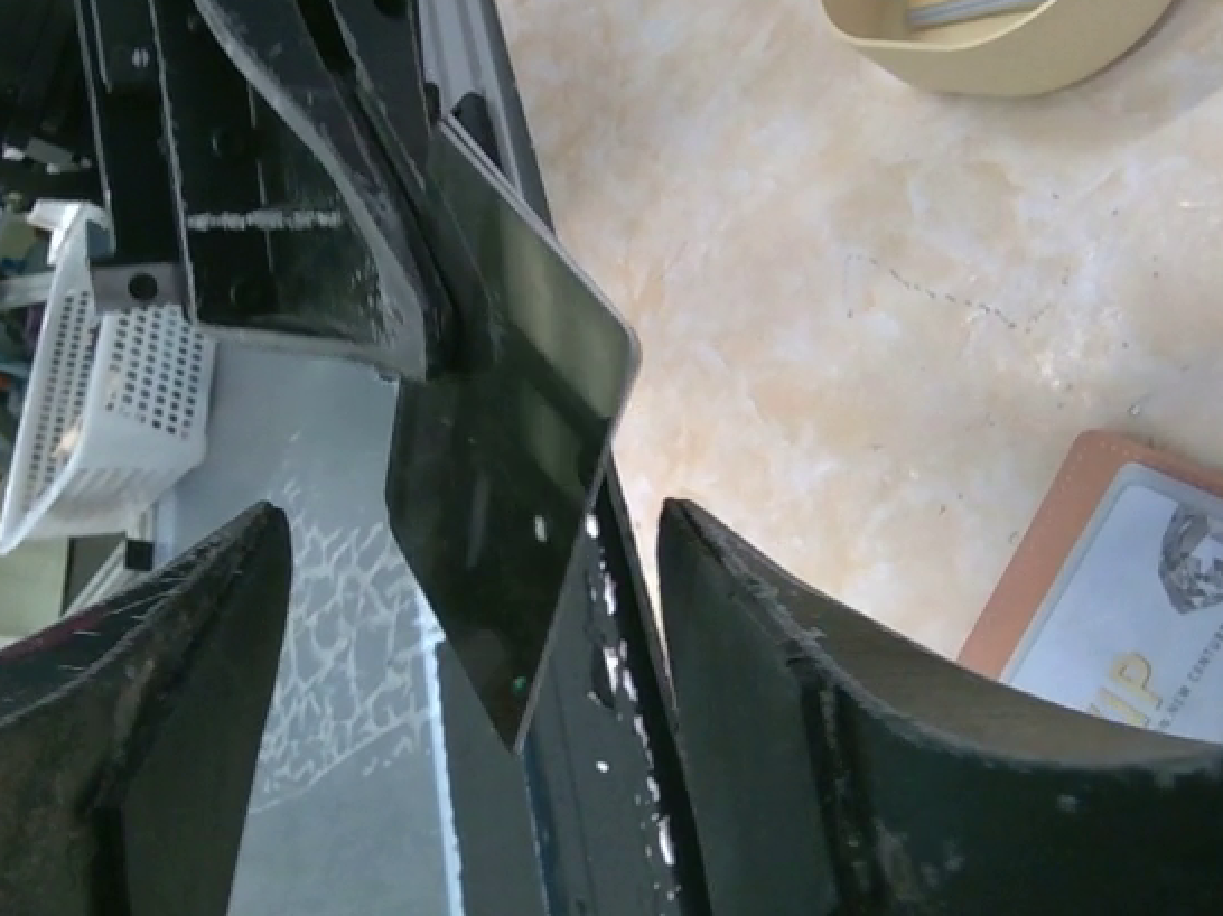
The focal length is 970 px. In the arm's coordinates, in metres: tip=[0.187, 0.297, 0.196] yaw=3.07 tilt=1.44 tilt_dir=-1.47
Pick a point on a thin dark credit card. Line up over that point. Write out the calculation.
Thin dark credit card: at (516, 435)
Going straight down, the gripper lands at: (474, 519)
Offset right in the picture ≈ 0.017 m
Offset up in the picture ≈ 0.006 m
Picture right, in the arm's axes = (cos(yaw), sin(yaw)) = (cos(3.07), sin(3.07)) = (-0.997, 0.072)
Picture up, in the arm's axes = (-sin(yaw), cos(yaw)) = (-0.072, -0.997)
Move = offset right × picture right + offset up × picture up = 0.017 × (-0.997, 0.072) + 0.006 × (-0.072, -0.997) = (-0.017, -0.005) m
Target = tip + move = (0.187, 0.297) + (-0.017, -0.005) = (0.170, 0.292) m
Length of the move = √((-0.017)² + (-0.005)²) = 0.018 m
Already lined up (within 0.02 m)? 0.018 < 0.02, so yes
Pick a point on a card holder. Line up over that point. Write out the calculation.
Card holder: at (1094, 513)
Going straight down, the gripper lands at: (474, 519)
Offset right in the picture ≈ 0.029 m
Offset up in the picture ≈ 0.032 m
Picture right, in the arm's axes = (cos(yaw), sin(yaw)) = (cos(3.07), sin(3.07)) = (-0.997, 0.072)
Picture up, in the arm's axes = (-sin(yaw), cos(yaw)) = (-0.072, -0.997)
Move = offset right × picture right + offset up × picture up = 0.029 × (-0.997, 0.072) + 0.032 × (-0.072, -0.997) = (-0.031, -0.030) m
Target = tip + move = (0.187, 0.297) + (-0.031, -0.030) = (0.156, 0.267) m
Length of the move = √((-0.031)² + (-0.030)²) = 0.043 m
Already lined up (within 0.02 m)? 0.043 ≥ 0.02, so no
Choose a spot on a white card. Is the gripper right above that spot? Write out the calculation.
White card: at (1210, 614)
Going straight down, the gripper lands at: (474, 519)
Offset right in the picture ≈ 0.047 m
Offset up in the picture ≈ 0.002 m
Picture right, in the arm's axes = (cos(yaw), sin(yaw)) = (cos(3.07), sin(3.07)) = (-0.997, 0.072)
Picture up, in the arm's axes = (-sin(yaw), cos(yaw)) = (-0.072, -0.997)
Move = offset right × picture right + offset up × picture up = 0.047 × (-0.997, 0.072) + 0.002 × (-0.072, -0.997) = (-0.047, 0.001) m
Target = tip + move = (0.187, 0.297) + (-0.047, 0.001) = (0.140, 0.298) m
Length of the move = √((-0.047)² + 0.001²) = 0.047 m
Lined up (within 0.02 m)? 0.047 ≥ 0.02, so no
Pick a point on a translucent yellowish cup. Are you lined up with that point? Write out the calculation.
Translucent yellowish cup: at (1031, 50)
Going straight down, the gripper lands at: (474, 519)
Offset right in the picture ≈ 0.056 m
Offset up in the picture ≈ 0.153 m
Picture right, in the arm's axes = (cos(yaw), sin(yaw)) = (cos(3.07), sin(3.07)) = (-0.997, 0.072)
Picture up, in the arm's axes = (-sin(yaw), cos(yaw)) = (-0.072, -0.997)
Move = offset right × picture right + offset up × picture up = 0.056 × (-0.997, 0.072) + 0.153 × (-0.072, -0.997) = (-0.067, -0.149) m
Target = tip + move = (0.187, 0.297) + (-0.067, -0.149) = (0.120, 0.148) m
Length of the move = √((-0.067)² + (-0.149)²) = 0.163 m
Lined up (within 0.02 m)? 0.163 ≥ 0.02, so no
